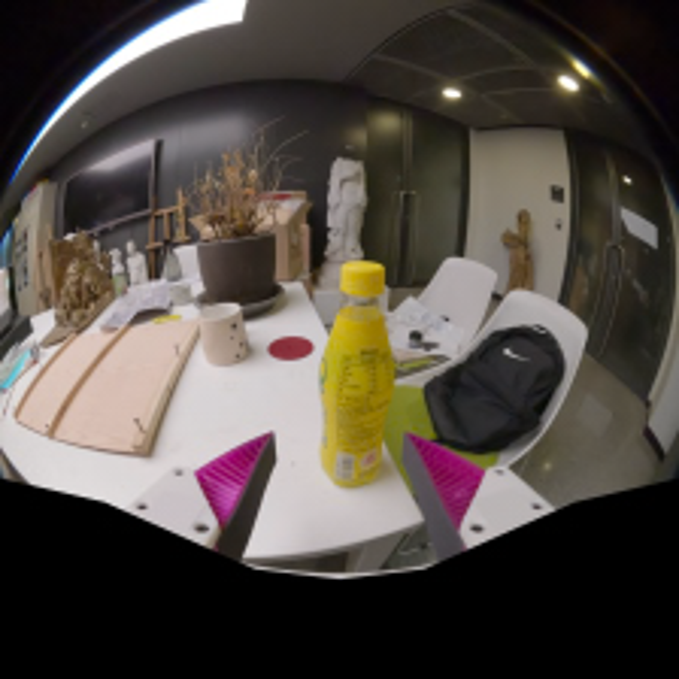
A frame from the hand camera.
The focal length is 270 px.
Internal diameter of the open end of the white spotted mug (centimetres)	8.0cm
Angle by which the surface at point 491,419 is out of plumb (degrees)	47 degrees
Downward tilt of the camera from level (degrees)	27 degrees
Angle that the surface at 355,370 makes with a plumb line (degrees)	16 degrees
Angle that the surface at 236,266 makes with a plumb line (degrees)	4 degrees
